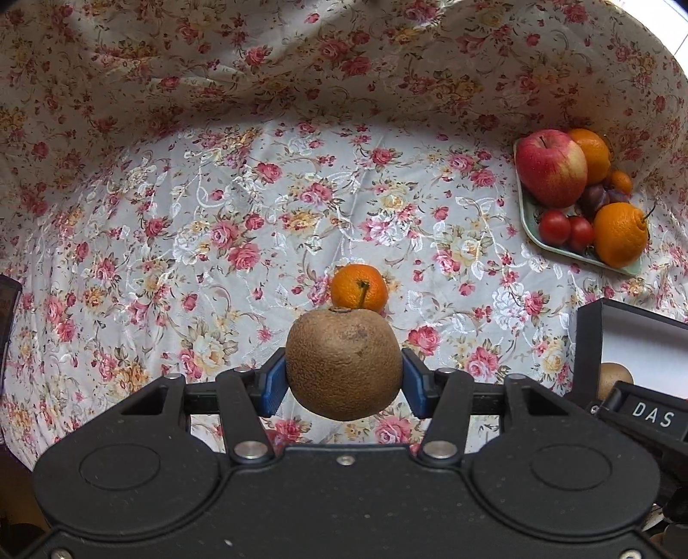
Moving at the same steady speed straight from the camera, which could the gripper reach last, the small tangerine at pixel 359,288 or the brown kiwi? the small tangerine
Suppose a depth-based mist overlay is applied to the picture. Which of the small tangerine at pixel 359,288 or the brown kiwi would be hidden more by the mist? the small tangerine
